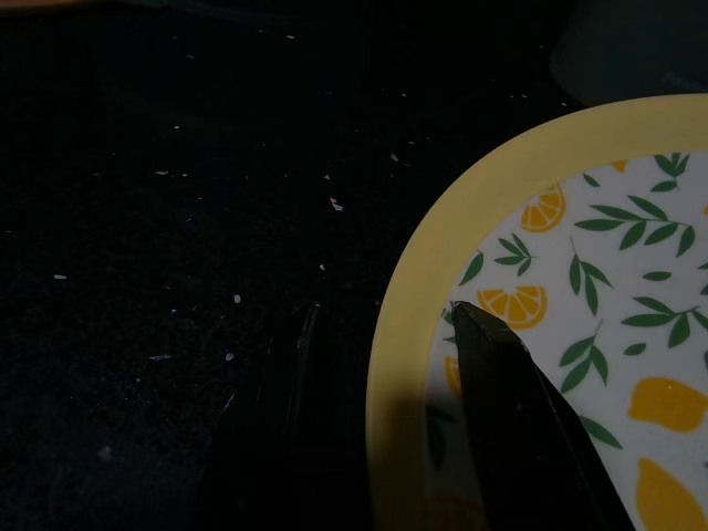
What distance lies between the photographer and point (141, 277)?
121 millimetres

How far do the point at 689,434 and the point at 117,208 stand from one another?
16.3cm

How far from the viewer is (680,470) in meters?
0.100

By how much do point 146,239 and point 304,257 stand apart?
45mm

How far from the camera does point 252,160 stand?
0.154 m

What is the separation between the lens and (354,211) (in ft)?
0.484

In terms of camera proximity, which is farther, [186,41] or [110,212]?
[186,41]

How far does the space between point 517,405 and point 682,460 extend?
0.056 m

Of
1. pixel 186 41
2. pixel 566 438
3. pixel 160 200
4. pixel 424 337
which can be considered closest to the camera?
pixel 566 438

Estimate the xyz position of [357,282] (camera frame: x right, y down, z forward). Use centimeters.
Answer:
(0.0, 0.5, 13.0)

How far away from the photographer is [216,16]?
20.6 centimetres

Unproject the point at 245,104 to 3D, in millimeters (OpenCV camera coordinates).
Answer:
(-43, -63, 172)

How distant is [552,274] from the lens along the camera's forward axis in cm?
12.2

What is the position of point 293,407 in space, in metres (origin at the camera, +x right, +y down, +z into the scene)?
(-0.010, 0.023, 0.073)

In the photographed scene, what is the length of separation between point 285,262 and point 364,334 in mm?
33

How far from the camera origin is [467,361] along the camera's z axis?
0.099m

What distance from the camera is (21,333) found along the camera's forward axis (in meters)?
0.106

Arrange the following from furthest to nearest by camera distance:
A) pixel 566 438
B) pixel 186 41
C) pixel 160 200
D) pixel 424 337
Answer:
1. pixel 186 41
2. pixel 160 200
3. pixel 424 337
4. pixel 566 438

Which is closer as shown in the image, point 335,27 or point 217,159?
point 217,159

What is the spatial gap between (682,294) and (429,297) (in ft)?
0.242

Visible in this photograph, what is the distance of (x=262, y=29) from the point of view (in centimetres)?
20.7

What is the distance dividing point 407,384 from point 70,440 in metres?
0.073

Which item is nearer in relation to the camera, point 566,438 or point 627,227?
point 566,438
